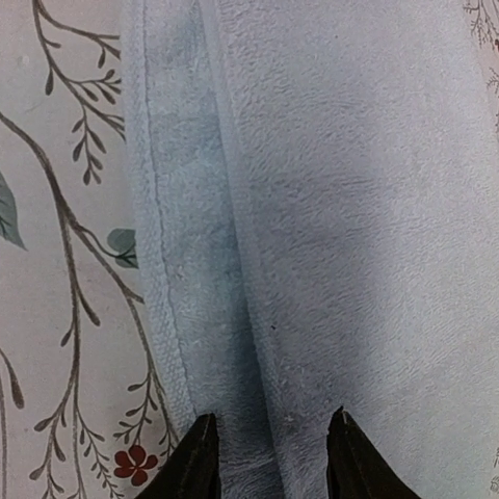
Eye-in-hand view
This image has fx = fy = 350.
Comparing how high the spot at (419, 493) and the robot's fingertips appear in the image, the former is lower.
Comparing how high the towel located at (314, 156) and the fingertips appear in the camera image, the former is higher.
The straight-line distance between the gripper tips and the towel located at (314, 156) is 3 inches.
